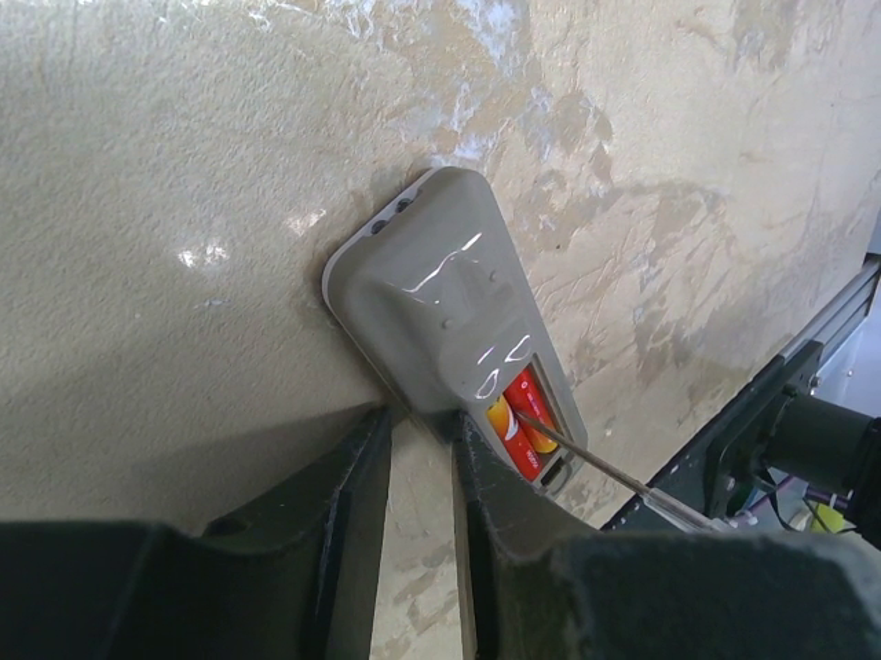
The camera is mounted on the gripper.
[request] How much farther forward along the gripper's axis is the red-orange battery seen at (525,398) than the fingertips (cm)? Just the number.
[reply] 1.4
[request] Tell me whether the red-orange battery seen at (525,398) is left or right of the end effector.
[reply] right
